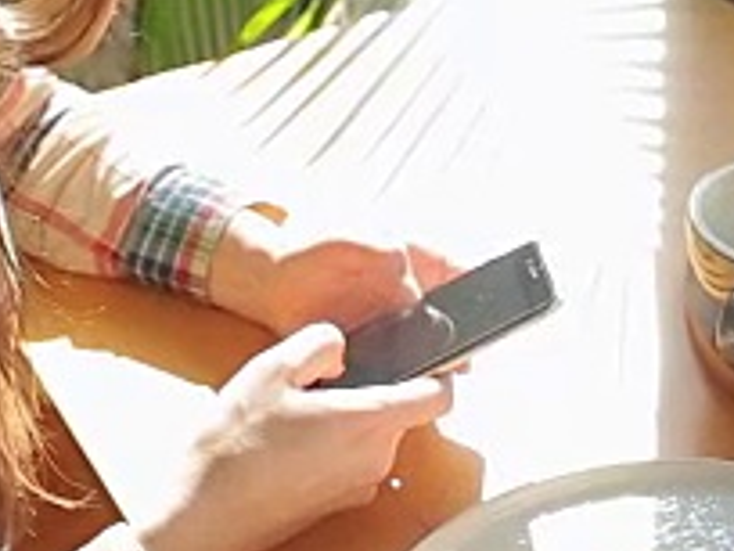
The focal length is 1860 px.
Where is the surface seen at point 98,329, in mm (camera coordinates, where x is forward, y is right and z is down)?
(966, -135, 27)

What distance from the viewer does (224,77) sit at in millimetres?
1189

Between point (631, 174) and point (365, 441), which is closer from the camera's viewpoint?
point (365, 441)

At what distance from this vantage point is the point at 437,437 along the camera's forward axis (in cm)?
86

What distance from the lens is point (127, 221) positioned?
995mm

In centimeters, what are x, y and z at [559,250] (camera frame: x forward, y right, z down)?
(99, 10, -1)

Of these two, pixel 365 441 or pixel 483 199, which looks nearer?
pixel 365 441

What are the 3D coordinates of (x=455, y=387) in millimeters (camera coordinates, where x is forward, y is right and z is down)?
(893, 42, 53)

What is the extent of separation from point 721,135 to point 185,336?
0.34 meters

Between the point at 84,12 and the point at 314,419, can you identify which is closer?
the point at 314,419

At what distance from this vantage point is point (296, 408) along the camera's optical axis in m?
0.82

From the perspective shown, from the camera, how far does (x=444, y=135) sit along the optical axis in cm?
110

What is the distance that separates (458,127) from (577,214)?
122 millimetres

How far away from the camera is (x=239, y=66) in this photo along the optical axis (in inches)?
47.3

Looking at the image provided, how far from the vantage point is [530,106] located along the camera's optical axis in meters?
1.14

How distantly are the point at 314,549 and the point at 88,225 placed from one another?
0.90 ft

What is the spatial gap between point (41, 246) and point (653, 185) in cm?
34

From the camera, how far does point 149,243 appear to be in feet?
3.23

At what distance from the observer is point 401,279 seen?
937 mm

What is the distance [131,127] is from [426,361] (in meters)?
0.29

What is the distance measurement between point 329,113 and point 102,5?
0.59 ft
